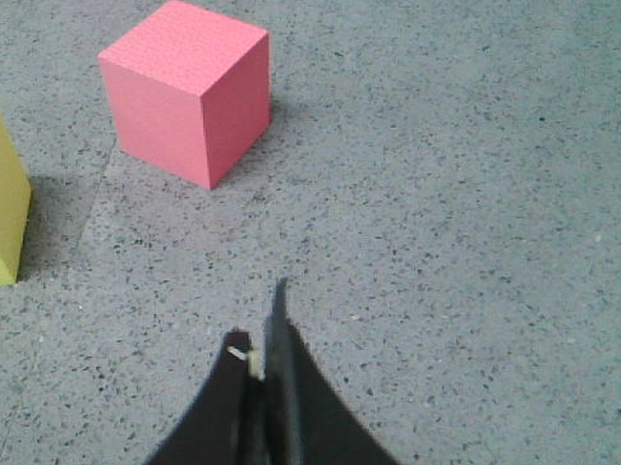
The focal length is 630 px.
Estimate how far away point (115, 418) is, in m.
0.244
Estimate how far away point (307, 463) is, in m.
0.072
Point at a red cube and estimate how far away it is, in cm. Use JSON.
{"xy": [185, 76], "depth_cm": 28.9}
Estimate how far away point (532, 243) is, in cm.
29.7
